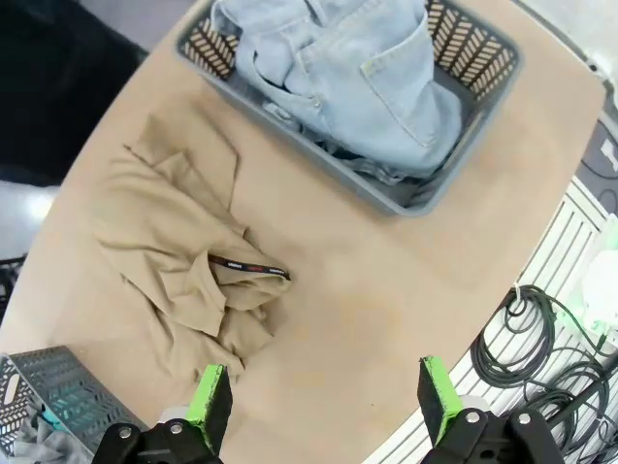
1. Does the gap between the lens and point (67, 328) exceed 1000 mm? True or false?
False
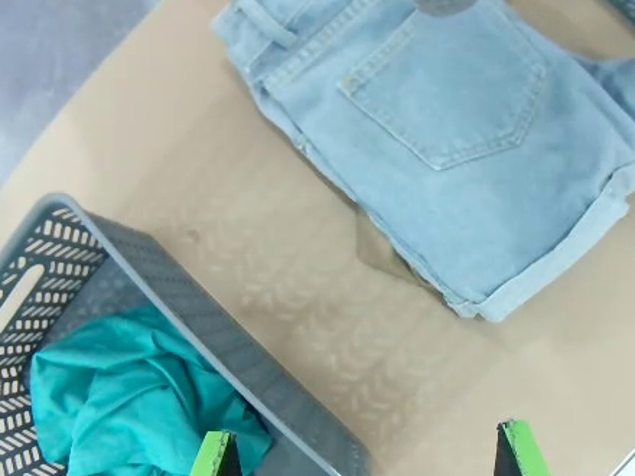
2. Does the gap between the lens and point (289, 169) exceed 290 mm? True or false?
True
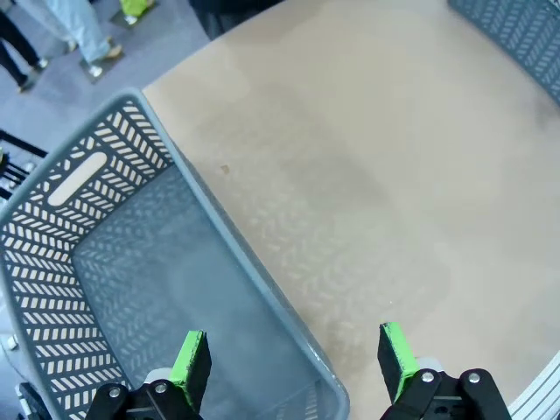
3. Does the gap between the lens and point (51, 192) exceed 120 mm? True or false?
True
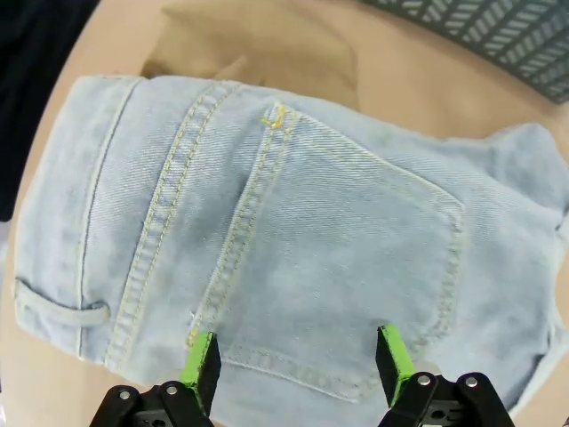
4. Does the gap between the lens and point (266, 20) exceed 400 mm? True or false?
False
